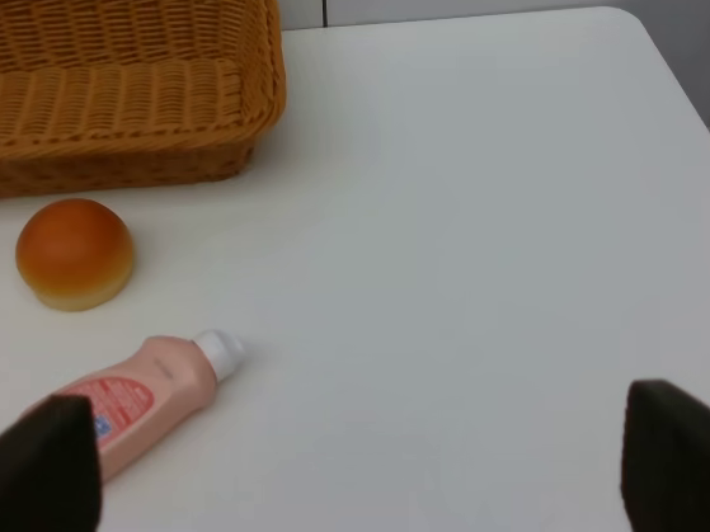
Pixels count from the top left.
Work out how far the bread bun is from the camera's viewpoint.
0.451 meters

How far apart are the jaw tips and the pink bottle?
0.294 meters

